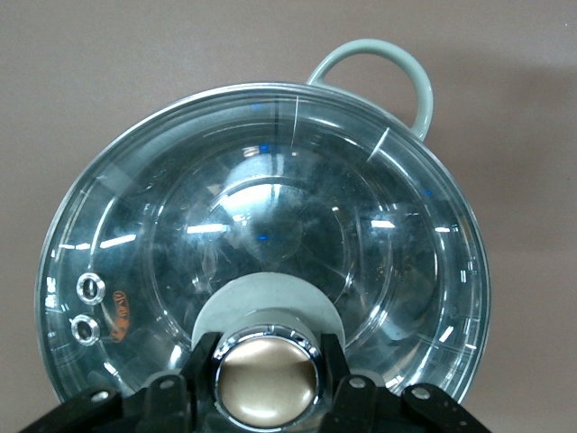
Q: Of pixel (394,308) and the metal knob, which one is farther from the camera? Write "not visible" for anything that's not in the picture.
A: pixel (394,308)
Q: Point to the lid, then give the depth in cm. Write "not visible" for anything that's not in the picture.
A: (271,207), 21.6 centimetres
